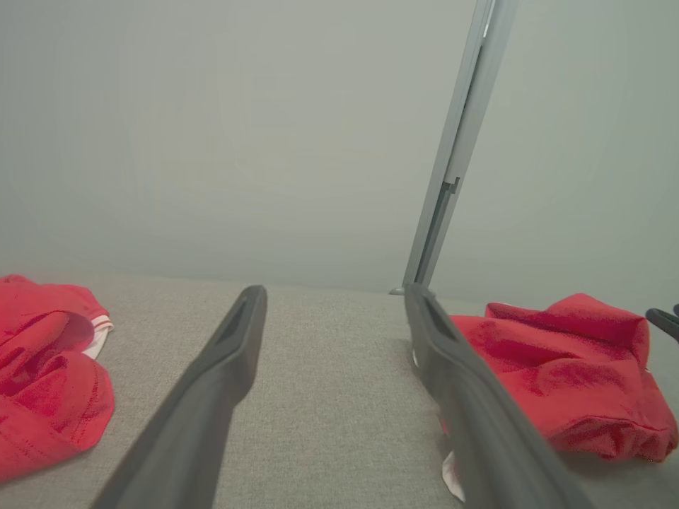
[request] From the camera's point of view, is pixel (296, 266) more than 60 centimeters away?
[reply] Yes.
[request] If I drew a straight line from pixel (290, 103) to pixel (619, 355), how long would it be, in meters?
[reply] 0.572 meters.
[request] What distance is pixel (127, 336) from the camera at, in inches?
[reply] 12.0 inches.
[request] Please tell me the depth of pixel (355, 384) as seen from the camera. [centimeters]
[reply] 28.8 centimeters.
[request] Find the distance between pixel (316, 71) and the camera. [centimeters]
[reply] 59.5 centimeters.
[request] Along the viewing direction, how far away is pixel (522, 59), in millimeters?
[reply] 643 millimeters.
